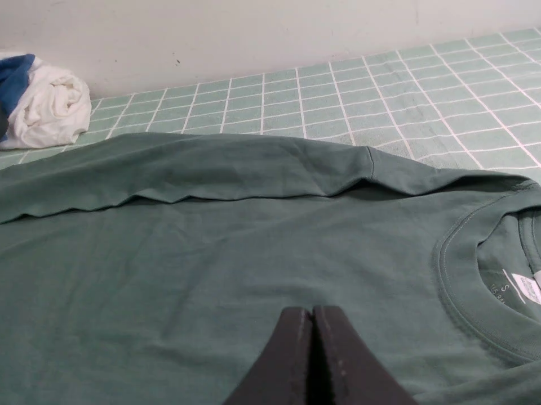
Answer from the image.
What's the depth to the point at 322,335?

9.8 cm

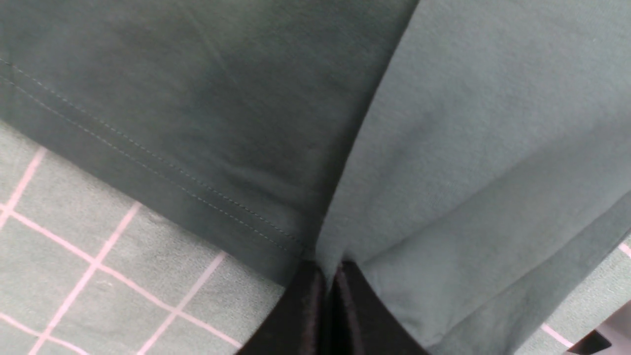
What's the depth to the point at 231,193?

17.5 cm

